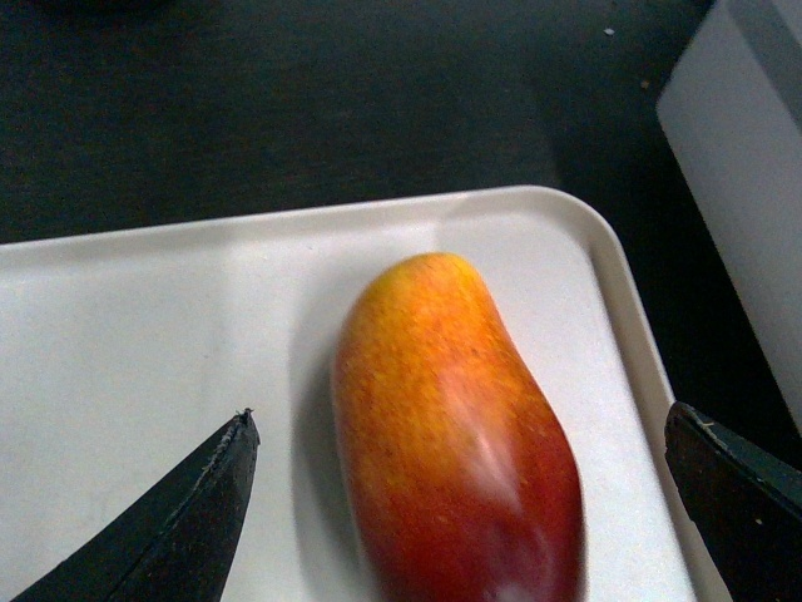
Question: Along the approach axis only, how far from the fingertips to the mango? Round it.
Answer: 0.01 m

